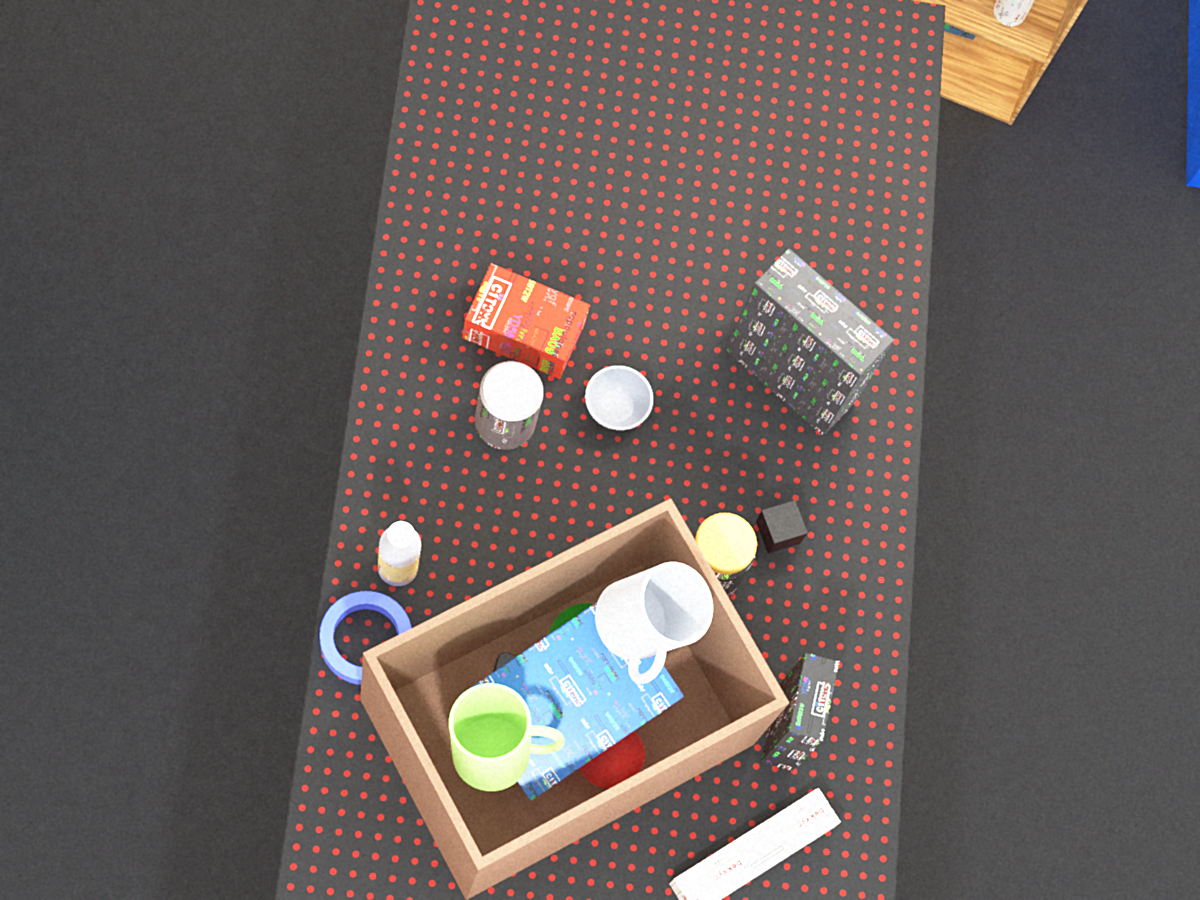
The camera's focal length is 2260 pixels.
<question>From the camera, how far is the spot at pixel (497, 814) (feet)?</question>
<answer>8.5 feet</answer>
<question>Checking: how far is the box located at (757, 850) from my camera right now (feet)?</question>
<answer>8.4 feet</answer>
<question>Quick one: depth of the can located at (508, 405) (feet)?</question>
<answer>8.6 feet</answer>
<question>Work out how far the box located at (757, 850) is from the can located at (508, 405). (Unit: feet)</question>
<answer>1.9 feet</answer>
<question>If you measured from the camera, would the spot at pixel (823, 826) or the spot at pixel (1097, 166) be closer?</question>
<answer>the spot at pixel (823, 826)</answer>
